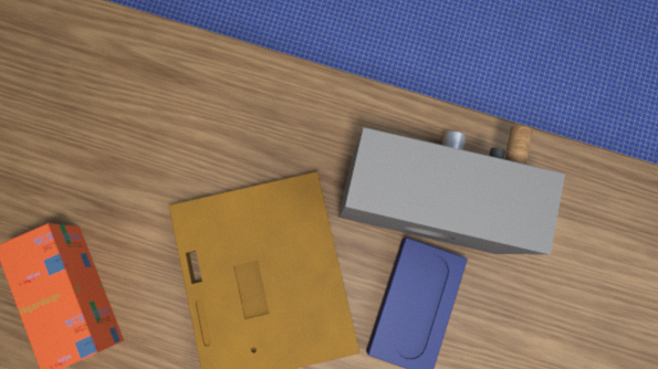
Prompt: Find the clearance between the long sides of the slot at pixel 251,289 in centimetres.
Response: 2 cm

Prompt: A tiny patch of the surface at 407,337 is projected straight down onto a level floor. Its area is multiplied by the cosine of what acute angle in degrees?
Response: 0°

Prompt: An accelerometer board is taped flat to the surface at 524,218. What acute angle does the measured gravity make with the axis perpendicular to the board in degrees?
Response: 0°

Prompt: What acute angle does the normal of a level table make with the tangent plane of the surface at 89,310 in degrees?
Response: 0°

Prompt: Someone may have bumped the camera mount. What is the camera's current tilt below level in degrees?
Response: 83°

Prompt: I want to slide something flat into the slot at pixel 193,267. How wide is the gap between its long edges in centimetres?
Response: 1 cm

